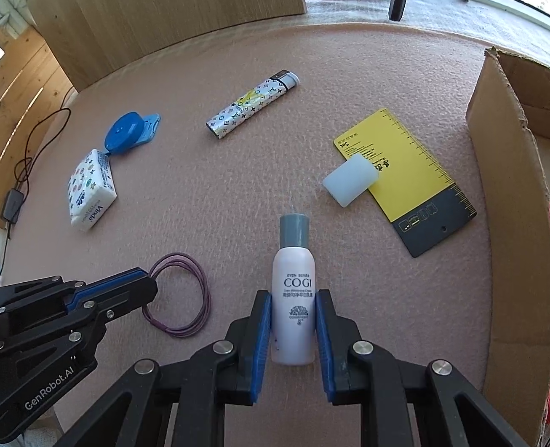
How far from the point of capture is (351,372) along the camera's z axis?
0.226 ft

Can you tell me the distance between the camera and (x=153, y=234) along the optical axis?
18.2 cm

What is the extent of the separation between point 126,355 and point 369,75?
0.954 ft

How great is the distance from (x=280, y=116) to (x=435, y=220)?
131 millimetres

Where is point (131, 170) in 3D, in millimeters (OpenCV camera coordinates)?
(-139, -51, 221)

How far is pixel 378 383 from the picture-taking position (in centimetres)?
5.8

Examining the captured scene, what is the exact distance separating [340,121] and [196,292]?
149 millimetres

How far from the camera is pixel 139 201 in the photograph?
0.20 meters

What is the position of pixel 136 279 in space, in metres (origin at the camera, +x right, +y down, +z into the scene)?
(-0.084, 0.032, 0.138)

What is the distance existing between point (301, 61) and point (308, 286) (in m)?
0.20

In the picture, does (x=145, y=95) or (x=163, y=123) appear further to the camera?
(x=145, y=95)

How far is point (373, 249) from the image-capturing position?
133mm

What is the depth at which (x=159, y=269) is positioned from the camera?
169 mm

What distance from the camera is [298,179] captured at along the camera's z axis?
0.529 feet

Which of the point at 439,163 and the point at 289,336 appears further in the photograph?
the point at 439,163

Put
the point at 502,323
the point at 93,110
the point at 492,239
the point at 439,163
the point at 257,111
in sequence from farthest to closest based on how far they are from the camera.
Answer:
the point at 93,110, the point at 257,111, the point at 439,163, the point at 492,239, the point at 502,323

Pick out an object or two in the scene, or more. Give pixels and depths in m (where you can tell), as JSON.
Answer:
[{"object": "translucent cap", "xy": [350, 181], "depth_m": 0.138}, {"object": "yellow ruler card", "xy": [409, 175], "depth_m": 0.139}, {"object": "hair band", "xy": [203, 297]}, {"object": "white COGI bottle", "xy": [294, 271], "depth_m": 0.114}, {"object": "open cardboard box", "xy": [510, 200], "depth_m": 0.085}]

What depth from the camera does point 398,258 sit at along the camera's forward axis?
12.7cm
